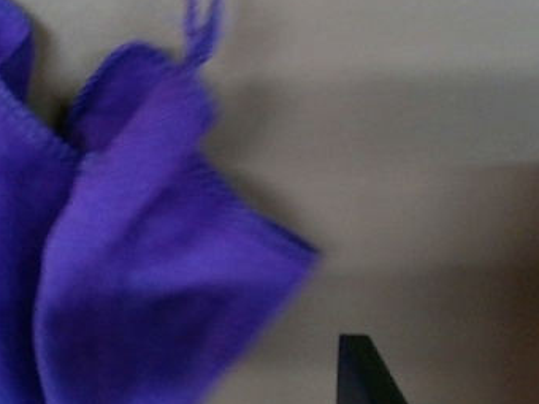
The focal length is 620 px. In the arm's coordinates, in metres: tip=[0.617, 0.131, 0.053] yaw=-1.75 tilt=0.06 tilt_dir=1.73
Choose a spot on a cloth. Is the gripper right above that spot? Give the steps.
Cloth: pixel (110, 271)
Spot straight below the gripper: (175, 295)
Offset right in the image ≈ -0.019 m
Offset up in the image ≈ 0.011 m
Image right, in the arm's axes = (cos(yaw), sin(yaw)) = (cos(-1.75), sin(-1.75)) = (-0.178, -0.984)
Image up, in the arm's axes = (-sin(yaw), cos(yaw)) = (0.984, -0.178)
Move = offset right × image right + offset up × image up = -0.019 × (-0.178, -0.984) + 0.011 × (0.984, -0.178) = (0.014, 0.017) m
New position = tip + move = (0.617, 0.131) + (0.014, 0.017) = (0.631, 0.148) m
Length of the move = √(0.014² + 0.017²) = 0.022 m
Lined up (within 0.02 m)? 0.022 ≥ 0.02, so no
